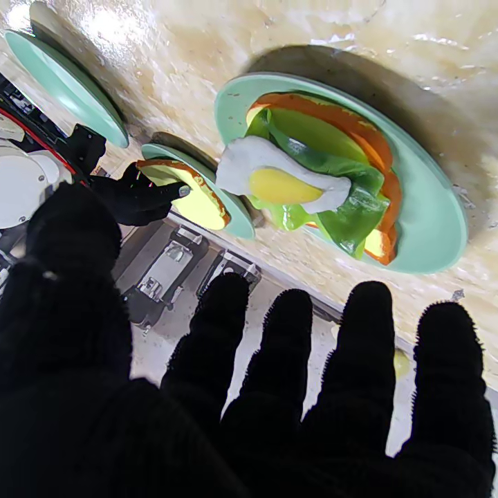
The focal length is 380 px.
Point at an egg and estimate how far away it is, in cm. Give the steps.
Location: (277, 182)
Opposite edges: (221, 159), (348, 191)
Size in the image = sqrt((348 - 221)^2 + (191 - 159)^2) = 131 px
Actual size ≈ 7.6 cm
Distance = focal length * actual size / size in the image = 380 * 7.6 / 131 = 22.0 cm
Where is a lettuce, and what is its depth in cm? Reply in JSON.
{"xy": [346, 214], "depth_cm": 23.2}
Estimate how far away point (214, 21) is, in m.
0.21
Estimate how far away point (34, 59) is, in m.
0.44
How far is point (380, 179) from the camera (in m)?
0.20
